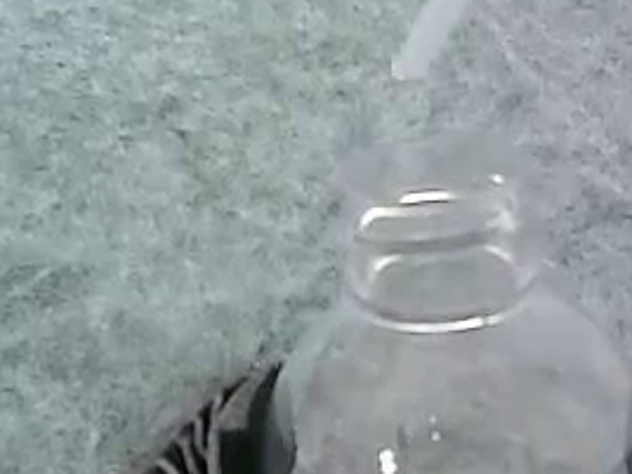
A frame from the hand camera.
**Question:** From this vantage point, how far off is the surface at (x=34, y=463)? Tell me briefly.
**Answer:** It's about 22.8 cm away.

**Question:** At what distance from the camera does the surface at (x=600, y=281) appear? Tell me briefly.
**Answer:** That's 26.5 cm.

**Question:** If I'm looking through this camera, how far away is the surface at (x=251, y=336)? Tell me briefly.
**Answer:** Around 24.9 cm.

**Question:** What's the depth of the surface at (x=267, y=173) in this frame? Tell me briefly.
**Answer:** I'd estimate 27.8 cm.

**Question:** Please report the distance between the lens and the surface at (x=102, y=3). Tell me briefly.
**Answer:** 31.1 cm.

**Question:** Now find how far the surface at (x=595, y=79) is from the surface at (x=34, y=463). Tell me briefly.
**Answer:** I get 18.6 cm.

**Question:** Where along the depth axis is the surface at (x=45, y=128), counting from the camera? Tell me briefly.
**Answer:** Around 28.1 cm.

